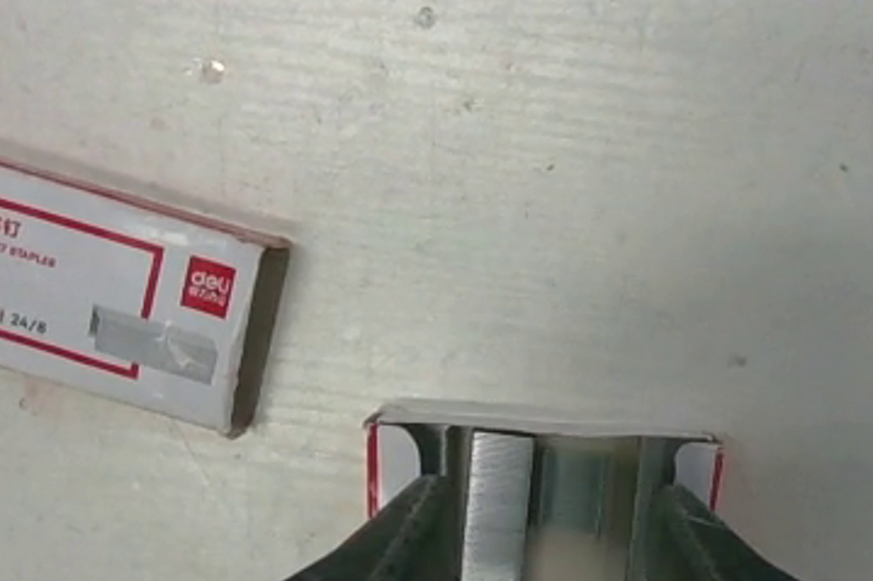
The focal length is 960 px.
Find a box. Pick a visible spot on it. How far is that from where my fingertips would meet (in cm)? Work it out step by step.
Where the fingertips would meet: at (547, 501), depth ≈ 14.9 cm
Box: at (71, 280), depth ≈ 18.0 cm
Forward = object depth - fingertip depth = 18.0 - 14.9 = 3.1 cm
Right of the fingertips ≈ -9.1 cm
Down from the fingertips ≈ -3.8 cm
Straight-line distance = √(forward² + right² + down²) = √(3.1² + (-9.1)² + (-3.8)²) = 10.3 cm
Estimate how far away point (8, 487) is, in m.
0.20
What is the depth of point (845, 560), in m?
0.19
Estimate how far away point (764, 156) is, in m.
0.18
